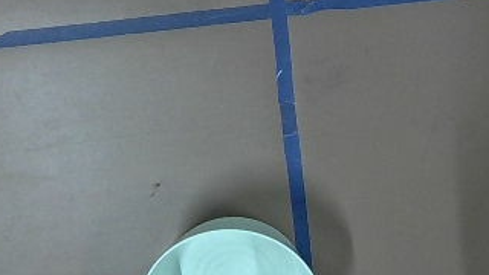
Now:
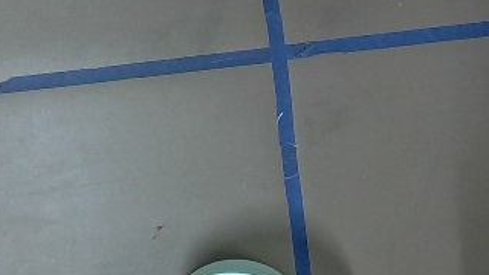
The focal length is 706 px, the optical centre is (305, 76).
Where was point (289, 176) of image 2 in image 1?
[288, 134]
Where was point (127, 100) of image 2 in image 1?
[124, 55]
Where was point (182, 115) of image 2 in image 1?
[180, 71]
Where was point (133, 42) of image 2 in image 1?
out of view
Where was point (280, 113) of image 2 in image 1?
[279, 71]
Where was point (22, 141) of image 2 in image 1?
[18, 96]
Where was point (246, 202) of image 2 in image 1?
[245, 160]
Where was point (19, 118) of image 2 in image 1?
[14, 73]
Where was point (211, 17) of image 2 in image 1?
out of view
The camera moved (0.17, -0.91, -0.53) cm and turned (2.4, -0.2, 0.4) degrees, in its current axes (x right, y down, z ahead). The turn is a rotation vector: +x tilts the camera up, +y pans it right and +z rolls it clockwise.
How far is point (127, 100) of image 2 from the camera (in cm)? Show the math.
In image 1: (124, 55)
Lens distortion: small
Corrected for the turn = (124, 55) rotated by (-2.4, 0.2, -0.4) degrees = (127, 86)
Disparity in y = 86 − 100 = -14 px
Pixels from centre = 86 − 76 = 10 px
Depth = (focal length × move down − pixels from centre × move ahead) / disparity = (706 × (-0.91) − 10 × (-0.53)) / (-14) = (-642.46 − (-5.3)) / (-14) = -637.16 / (-14) = 45.5 cm
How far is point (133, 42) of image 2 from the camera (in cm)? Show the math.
In image 1: out of view, so can't triangulate
Depth ≈ 45.5 cm
